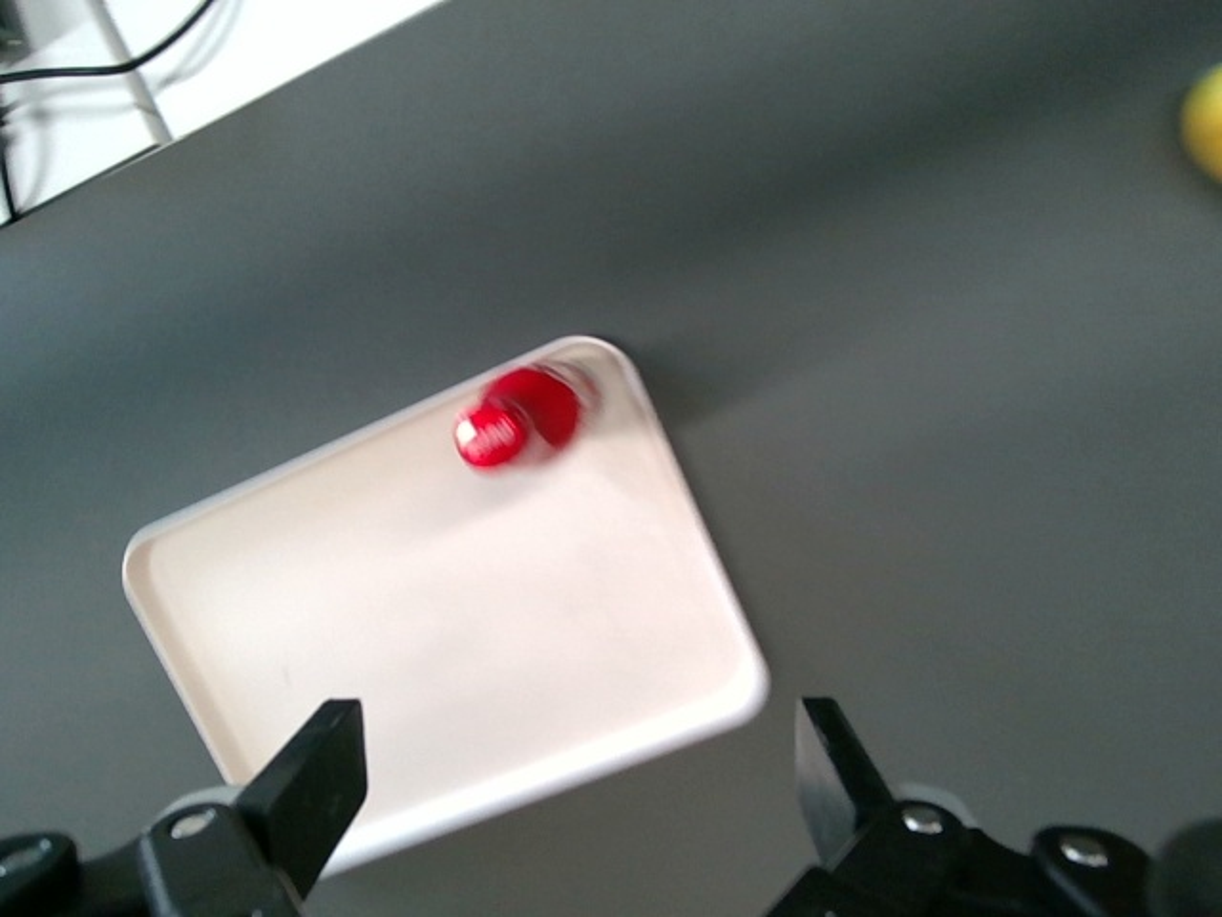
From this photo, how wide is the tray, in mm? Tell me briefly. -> Around 385 mm across.
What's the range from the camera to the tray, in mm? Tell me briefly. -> That's 494 mm.
